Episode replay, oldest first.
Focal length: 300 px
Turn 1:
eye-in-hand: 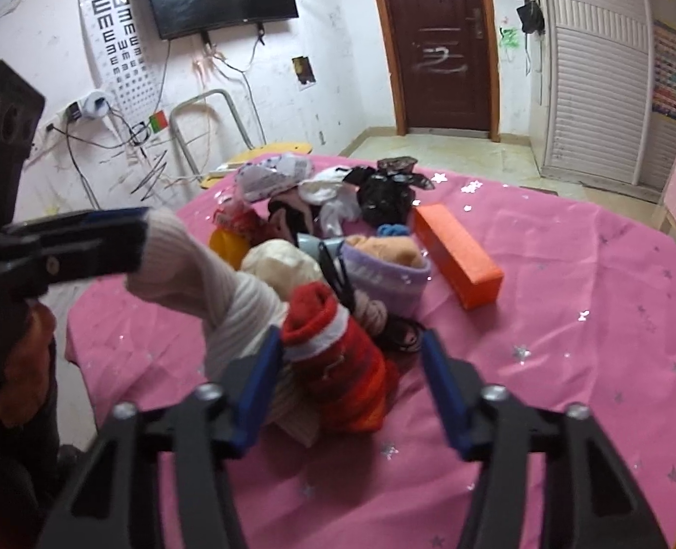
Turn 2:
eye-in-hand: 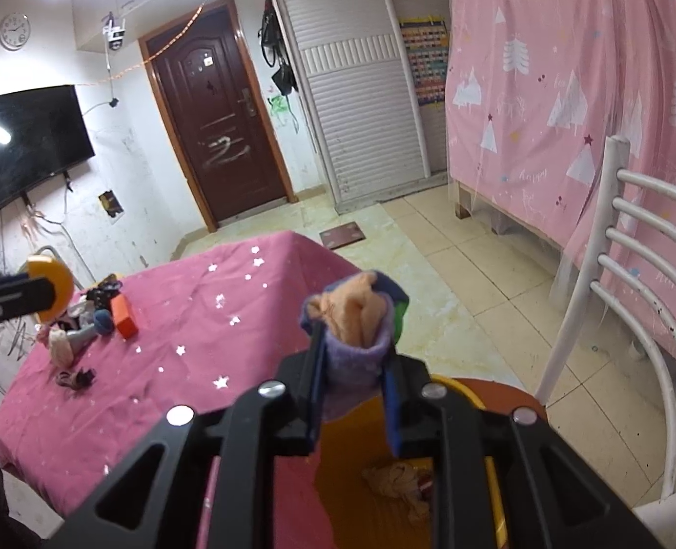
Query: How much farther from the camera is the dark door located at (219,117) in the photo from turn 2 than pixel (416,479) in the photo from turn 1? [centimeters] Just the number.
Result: 210
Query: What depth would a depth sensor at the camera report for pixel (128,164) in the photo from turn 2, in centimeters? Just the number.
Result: 186
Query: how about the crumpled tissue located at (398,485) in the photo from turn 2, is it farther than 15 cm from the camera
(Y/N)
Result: Y.
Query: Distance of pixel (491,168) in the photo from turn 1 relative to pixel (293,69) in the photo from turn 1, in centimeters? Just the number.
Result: 143
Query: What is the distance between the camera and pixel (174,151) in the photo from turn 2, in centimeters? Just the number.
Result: 221
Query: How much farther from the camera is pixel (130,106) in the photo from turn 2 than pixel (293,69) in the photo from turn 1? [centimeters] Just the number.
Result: 39
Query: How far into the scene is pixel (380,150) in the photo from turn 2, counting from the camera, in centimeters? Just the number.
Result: 198
